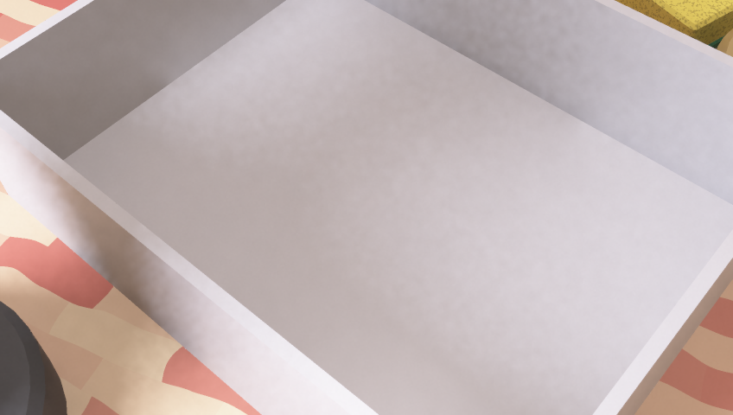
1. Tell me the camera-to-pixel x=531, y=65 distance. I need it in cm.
41.6
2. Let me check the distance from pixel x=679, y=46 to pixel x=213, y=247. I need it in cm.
21.0
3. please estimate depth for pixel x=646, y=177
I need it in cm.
39.5
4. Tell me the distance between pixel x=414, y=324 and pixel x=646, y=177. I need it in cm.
13.1
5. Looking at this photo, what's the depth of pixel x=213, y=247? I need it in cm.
37.5
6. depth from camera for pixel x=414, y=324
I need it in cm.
35.1
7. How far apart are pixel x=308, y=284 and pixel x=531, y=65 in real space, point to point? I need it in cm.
15.3
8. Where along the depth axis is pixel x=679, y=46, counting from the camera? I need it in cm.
35.0
